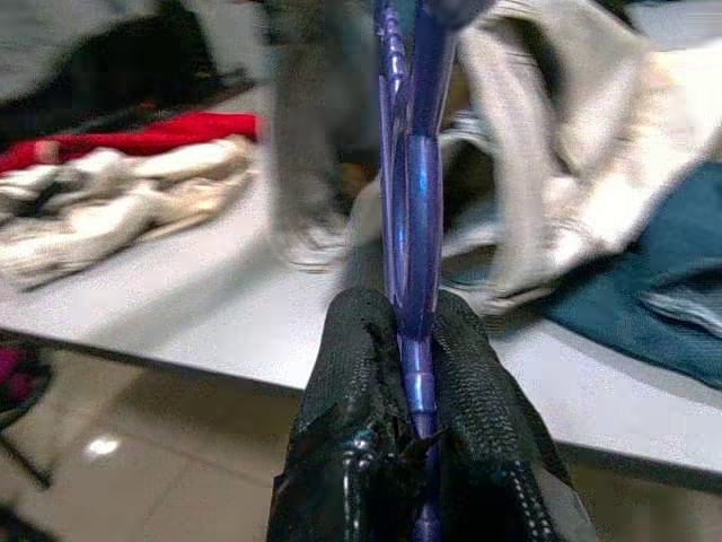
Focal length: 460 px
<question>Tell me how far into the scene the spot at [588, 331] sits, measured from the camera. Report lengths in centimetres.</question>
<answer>26.4 cm.</answer>
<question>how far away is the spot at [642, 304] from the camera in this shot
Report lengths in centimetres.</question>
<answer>26.1 cm.</answer>
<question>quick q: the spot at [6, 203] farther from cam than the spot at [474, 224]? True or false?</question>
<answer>True.</answer>
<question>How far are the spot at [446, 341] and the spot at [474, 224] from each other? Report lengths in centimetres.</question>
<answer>21.2 cm.</answer>
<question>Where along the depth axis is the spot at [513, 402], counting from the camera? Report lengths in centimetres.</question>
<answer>6.3 cm.</answer>
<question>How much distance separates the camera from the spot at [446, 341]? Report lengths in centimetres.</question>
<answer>7.4 cm.</answer>
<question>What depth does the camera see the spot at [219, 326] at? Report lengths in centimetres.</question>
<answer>37.3 cm.</answer>
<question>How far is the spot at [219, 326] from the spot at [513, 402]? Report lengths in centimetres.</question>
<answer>34.1 cm.</answer>
